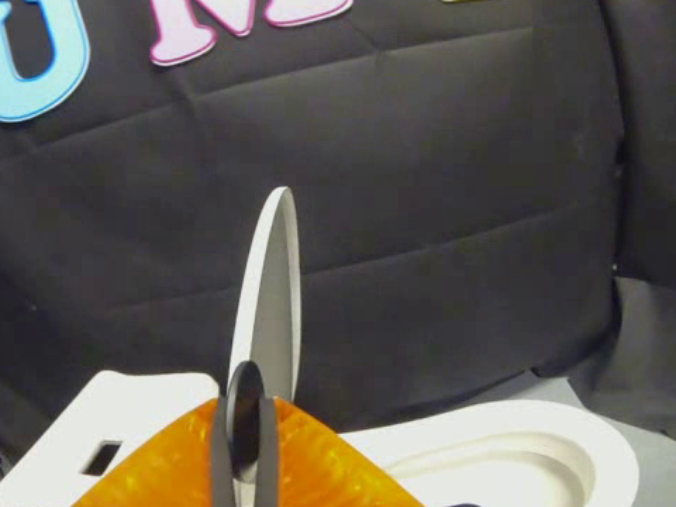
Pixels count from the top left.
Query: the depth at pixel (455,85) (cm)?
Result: about 68.7 centimetres
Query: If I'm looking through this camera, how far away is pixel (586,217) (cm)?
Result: about 82.6 centimetres
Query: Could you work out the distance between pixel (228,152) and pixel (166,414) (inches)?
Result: about 17.6 inches
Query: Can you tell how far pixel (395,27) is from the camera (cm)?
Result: about 64.8 centimetres
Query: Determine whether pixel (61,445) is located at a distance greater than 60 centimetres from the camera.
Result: nope
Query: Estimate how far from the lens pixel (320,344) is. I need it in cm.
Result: about 80.7 centimetres
